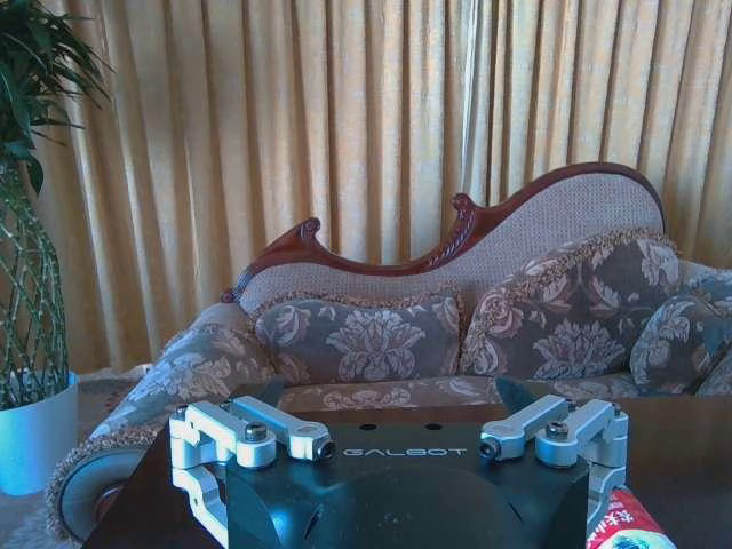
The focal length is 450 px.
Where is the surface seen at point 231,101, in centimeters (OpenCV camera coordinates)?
(-61.7, -81.1, 202.9)

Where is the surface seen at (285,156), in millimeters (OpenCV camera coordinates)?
(-385, -580, 2099)

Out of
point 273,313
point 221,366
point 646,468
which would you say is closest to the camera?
point 646,468

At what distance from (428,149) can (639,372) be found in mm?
1288

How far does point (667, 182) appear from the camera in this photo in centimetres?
227.8

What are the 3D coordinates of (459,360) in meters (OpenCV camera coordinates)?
(0.304, 0.268, 1.502)

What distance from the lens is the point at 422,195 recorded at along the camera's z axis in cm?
217.0

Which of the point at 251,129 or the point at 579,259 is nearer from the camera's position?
the point at 579,259

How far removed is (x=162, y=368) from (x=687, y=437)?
1.089m

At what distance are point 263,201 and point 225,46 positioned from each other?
693mm

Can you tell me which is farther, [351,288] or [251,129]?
[251,129]

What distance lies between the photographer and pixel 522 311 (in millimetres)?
1454

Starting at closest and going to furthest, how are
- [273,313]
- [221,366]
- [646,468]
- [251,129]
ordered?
[646,468]
[221,366]
[273,313]
[251,129]

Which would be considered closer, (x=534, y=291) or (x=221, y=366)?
(x=221, y=366)

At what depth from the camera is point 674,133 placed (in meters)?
2.232

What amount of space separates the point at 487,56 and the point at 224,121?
4.065 feet

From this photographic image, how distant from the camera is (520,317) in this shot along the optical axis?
1.449 metres

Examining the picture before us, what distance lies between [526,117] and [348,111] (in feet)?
2.822

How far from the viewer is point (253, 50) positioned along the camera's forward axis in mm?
1983

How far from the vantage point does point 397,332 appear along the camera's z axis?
1.468 m

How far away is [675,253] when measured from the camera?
148.5cm

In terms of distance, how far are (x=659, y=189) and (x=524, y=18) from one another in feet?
3.536

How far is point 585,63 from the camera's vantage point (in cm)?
211.9
